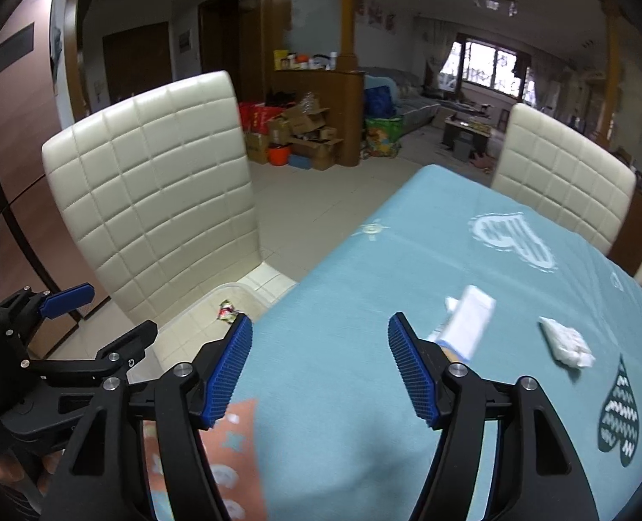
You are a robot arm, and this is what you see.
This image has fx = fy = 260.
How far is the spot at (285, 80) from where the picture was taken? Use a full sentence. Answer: The camera sees the spot at (285, 80) at a depth of 1.97 m.
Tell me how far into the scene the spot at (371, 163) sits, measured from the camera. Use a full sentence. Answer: From the viewpoint of this photo, the spot at (371, 163) is 2.31 m away.
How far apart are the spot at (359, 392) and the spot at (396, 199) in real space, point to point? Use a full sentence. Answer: The Euclidean distance from the spot at (359, 392) to the spot at (396, 199) measures 0.30 m.
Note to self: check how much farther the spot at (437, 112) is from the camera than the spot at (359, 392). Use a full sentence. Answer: Relative to the camera, the spot at (437, 112) is deeper than the spot at (359, 392) by 3.41 m.
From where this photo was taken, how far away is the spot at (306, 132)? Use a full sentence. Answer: Looking through the camera, the spot at (306, 132) is about 2.03 m away.
